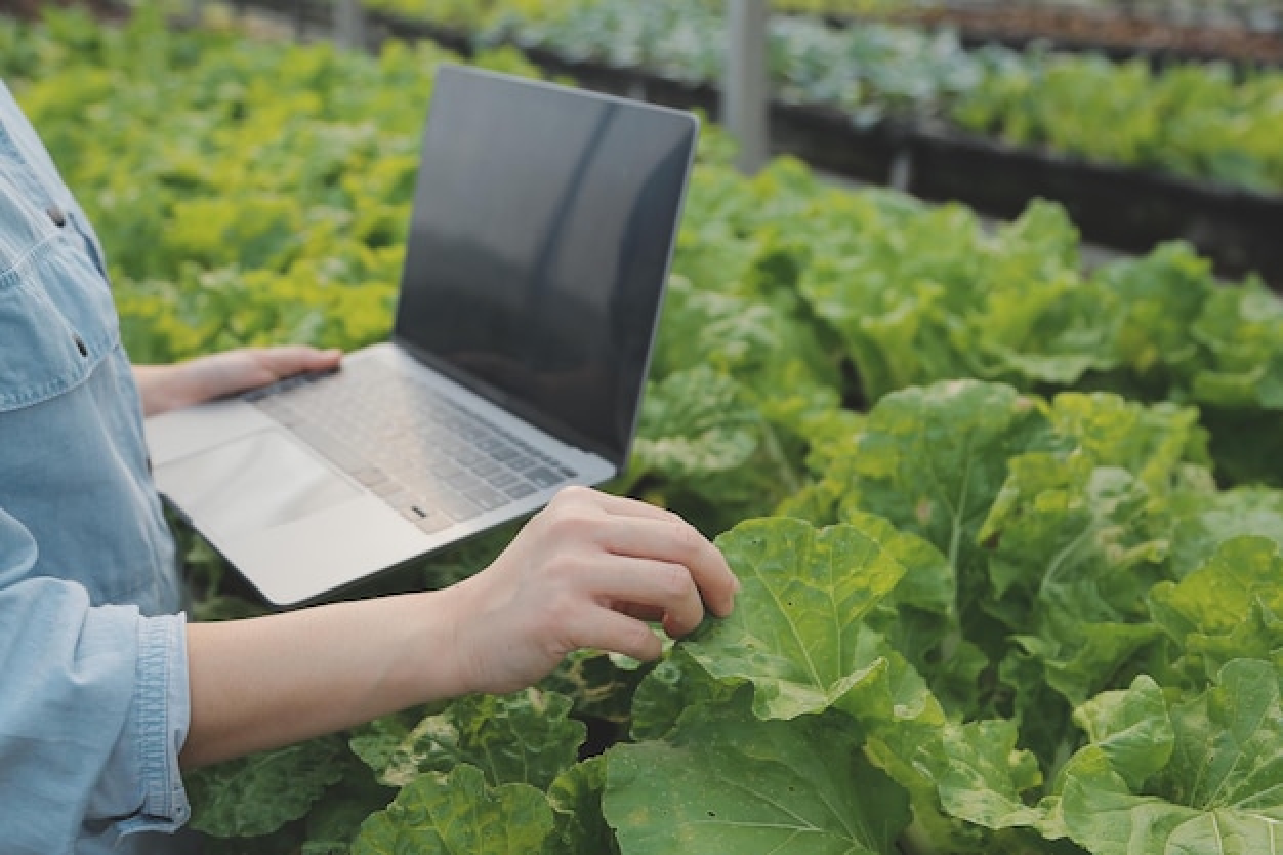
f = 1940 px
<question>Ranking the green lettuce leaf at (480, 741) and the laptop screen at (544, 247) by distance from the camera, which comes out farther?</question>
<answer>the laptop screen</answer>
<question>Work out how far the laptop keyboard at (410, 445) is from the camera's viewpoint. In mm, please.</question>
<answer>1165 mm</answer>
